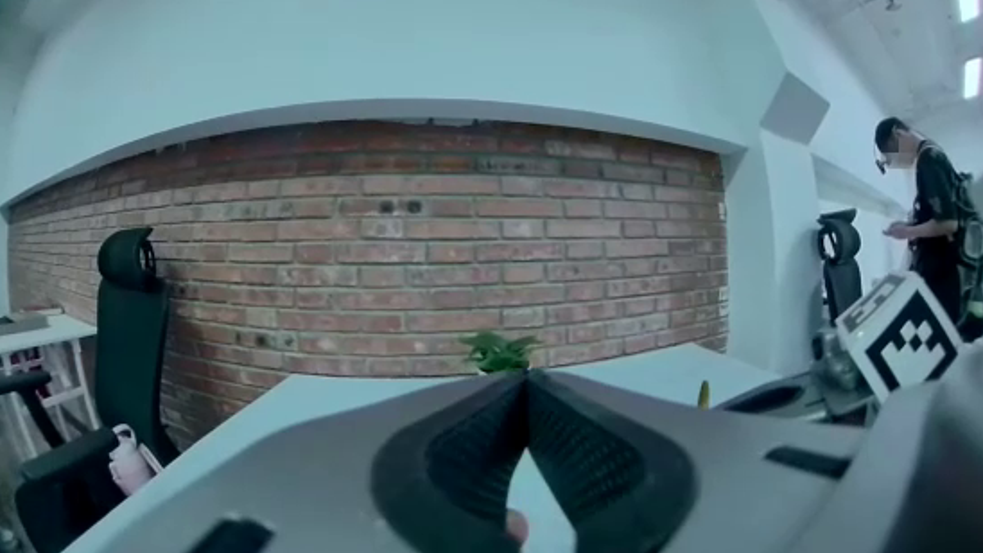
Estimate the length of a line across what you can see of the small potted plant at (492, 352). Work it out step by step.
True span ≈ 12.0 cm
Opposite edges: (469, 352), (530, 352)
Apparent span = 530 − 469 = 61 px
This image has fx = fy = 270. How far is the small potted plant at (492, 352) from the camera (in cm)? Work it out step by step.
Distance from the camera = focal length × true span ÷ apparent span = 270 × 12.0 ÷ 61 = 53.1 cm
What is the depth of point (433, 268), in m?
0.648
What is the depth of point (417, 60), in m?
0.536
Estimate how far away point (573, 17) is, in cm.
63.8
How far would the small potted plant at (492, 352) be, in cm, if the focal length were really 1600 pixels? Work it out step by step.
Distance from the camera = focal length × true span ÷ apparent span = 1600 × 12.0 ÷ 61 = 314.8 cm
